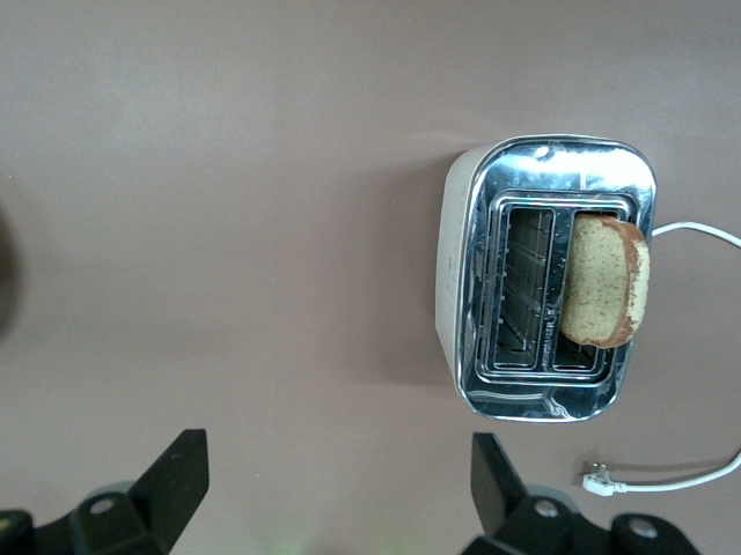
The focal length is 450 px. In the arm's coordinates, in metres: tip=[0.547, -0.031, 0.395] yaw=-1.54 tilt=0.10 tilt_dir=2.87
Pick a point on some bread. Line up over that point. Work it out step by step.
Bread: at (602, 283)
Where the gripper would land: (370, 260)
Offset right in the picture ≈ 0.187 m
Offset up in the picture ≈ 0.014 m (measured in the arm's xy plane; from this camera angle, the point appears below the landing spot)
Picture right, in the arm's axes = (cos(yaw), sin(yaw)) = (cos(-1.54), sin(-1.54)) = (0.031, -1.000)
Picture up, in the arm's axes = (-sin(yaw), cos(yaw)) = (1.000, 0.031)
Move = offset right × picture right + offset up × picture up = 0.187 × (0.031, -1.000) + 0.014 × (1.000, 0.031) = (0.020, -0.187) m
Goal = tip + move = (0.547, -0.031) + (0.020, -0.187) = (0.567, -0.218) m
Distance to move = √(0.020² + (-0.187)²) = 0.188 m
Lined up before the move (within 0.02 m)? 0.188 ≥ 0.02, so no
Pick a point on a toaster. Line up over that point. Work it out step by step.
Toaster: at (556, 174)
Where the gripper would land: (370, 260)
Offset right in the picture ≈ 0.152 m
Offset up in the picture ≈ 0.099 m
Picture right, in the arm's axes = (cos(yaw), sin(yaw)) = (cos(-1.54), sin(-1.54)) = (0.031, -1.000)
Picture up, in the arm's axes = (-sin(yaw), cos(yaw)) = (1.000, 0.031)
Move = offset right × picture right + offset up × picture up = 0.152 × (0.031, -1.000) + 0.099 × (1.000, 0.031) = (0.104, -0.149) m
Goal = tip + move = (0.547, -0.031) + (0.104, -0.149) = (0.651, -0.180) m
Distance to move = √(0.104² + (-0.149)²) = 0.182 m
Lined up before the move (within 0.02 m)? 0.182 ≥ 0.02, so no
